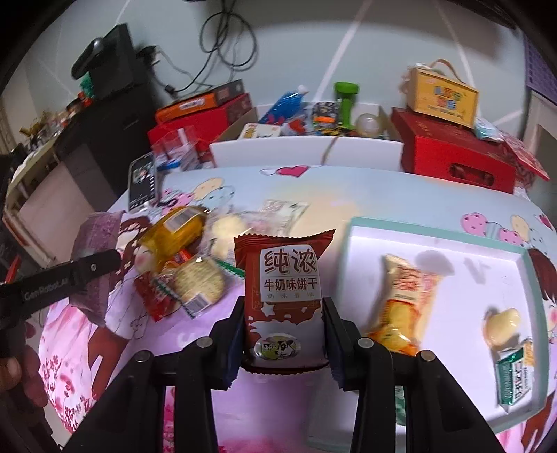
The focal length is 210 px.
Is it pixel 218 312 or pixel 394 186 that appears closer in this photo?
pixel 218 312

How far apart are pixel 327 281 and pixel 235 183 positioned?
240 mm

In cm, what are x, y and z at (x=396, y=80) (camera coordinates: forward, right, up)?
(42.2, 33.8, 48.7)

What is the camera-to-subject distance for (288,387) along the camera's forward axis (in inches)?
6.21

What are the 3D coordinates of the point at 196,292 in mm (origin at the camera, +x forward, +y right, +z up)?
(197, -85, -46)

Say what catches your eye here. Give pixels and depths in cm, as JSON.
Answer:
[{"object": "orange packet", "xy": [404, 303], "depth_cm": 14.9}, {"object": "glossy red-brown biscuit packet", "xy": [282, 296], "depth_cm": 10.3}]

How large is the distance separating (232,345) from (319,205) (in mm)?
249

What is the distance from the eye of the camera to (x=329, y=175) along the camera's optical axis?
0.34 m

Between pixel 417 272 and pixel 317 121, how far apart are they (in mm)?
508

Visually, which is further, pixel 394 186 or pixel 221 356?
pixel 394 186

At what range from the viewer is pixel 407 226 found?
0.22 metres

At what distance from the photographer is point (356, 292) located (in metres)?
0.20

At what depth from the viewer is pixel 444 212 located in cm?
25.6

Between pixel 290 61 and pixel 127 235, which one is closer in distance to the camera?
pixel 127 235

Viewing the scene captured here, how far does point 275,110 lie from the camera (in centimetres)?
54.4

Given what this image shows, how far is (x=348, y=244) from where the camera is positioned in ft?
0.75

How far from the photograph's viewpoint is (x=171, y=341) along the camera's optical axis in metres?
0.20

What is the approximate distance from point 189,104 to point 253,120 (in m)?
0.22
